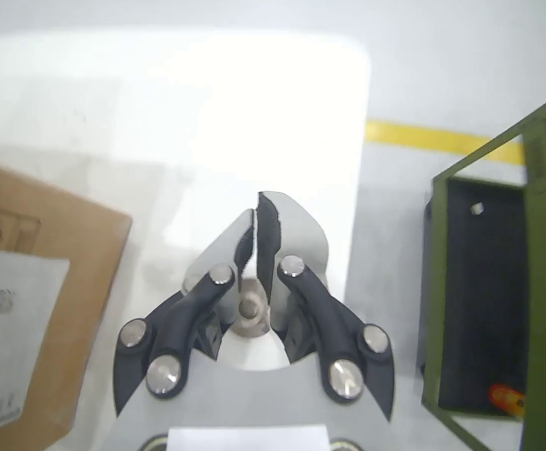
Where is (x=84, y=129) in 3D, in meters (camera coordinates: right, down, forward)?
(-0.248, -0.125, 0.288)

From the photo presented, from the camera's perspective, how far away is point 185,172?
0.27m

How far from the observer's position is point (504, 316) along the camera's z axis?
667 millimetres

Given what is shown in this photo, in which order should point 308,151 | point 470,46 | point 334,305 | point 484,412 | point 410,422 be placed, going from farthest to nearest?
point 470,46 > point 410,422 > point 484,412 > point 308,151 > point 334,305

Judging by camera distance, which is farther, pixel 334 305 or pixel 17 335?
pixel 17 335

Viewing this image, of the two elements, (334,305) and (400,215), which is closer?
(334,305)

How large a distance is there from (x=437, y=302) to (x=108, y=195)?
31.45 inches

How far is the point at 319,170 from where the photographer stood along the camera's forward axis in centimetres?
26.0

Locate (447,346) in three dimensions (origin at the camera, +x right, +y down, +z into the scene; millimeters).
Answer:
(463, 325, 653)

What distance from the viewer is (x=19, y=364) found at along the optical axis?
0.16 meters

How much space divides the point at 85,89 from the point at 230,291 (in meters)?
0.39

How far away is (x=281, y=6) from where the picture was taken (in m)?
1.05

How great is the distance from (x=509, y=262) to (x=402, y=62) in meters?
0.85

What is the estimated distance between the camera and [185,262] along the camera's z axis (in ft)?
0.82

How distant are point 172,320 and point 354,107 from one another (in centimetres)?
28.6

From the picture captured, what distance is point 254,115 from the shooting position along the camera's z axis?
277mm

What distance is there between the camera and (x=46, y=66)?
1.028ft
